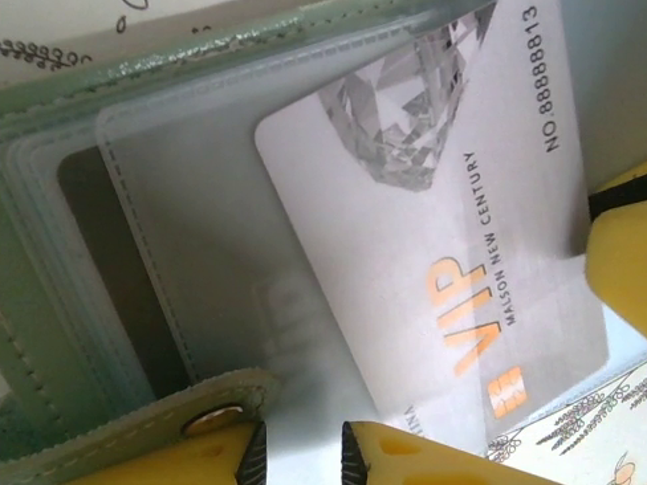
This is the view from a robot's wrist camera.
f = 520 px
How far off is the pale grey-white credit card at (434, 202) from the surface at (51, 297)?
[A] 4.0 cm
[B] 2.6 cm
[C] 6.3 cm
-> [C] 6.3 cm
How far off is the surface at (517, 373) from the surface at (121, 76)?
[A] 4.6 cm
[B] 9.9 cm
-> [B] 9.9 cm
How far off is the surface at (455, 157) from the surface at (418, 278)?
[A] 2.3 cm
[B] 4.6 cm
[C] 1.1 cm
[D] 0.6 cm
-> [A] 2.3 cm
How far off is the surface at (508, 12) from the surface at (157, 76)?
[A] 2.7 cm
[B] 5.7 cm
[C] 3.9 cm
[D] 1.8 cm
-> [B] 5.7 cm
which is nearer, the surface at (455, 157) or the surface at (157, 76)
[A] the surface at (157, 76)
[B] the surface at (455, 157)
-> [A] the surface at (157, 76)
